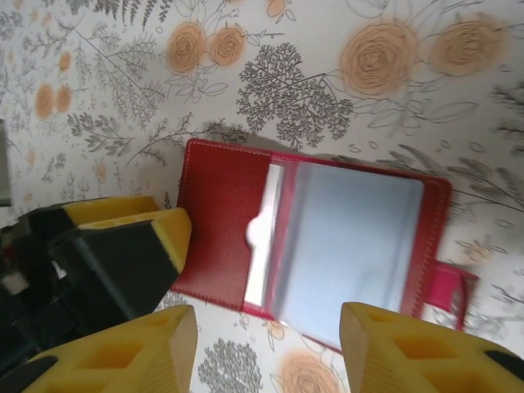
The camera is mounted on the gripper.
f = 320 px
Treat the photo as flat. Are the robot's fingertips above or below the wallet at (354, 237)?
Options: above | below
below
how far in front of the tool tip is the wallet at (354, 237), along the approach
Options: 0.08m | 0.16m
0.08m
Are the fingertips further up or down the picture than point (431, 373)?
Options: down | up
up
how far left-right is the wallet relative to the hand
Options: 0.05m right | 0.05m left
0.05m right
